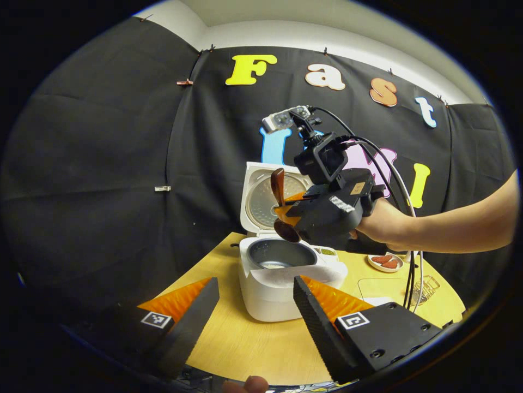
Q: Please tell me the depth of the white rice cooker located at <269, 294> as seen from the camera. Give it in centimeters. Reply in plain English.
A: Measured from the camera, the white rice cooker located at <269, 294> is 29.2 cm away.
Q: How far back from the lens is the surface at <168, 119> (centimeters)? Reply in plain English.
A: The distance from the camera to the surface at <168, 119> is 78.8 cm.
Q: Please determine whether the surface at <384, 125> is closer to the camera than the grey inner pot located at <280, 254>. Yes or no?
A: no
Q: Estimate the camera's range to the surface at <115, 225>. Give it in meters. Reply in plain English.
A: Relative to the camera, the surface at <115, 225> sits at a depth of 0.575 m.
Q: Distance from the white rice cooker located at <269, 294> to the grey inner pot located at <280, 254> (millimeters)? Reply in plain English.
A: A straight line from the grey inner pot located at <280, 254> to the white rice cooker located at <269, 294> would be 267 mm long.
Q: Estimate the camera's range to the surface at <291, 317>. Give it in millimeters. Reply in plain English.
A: Along the camera's viewing axis, the surface at <291, 317> is 323 mm out.
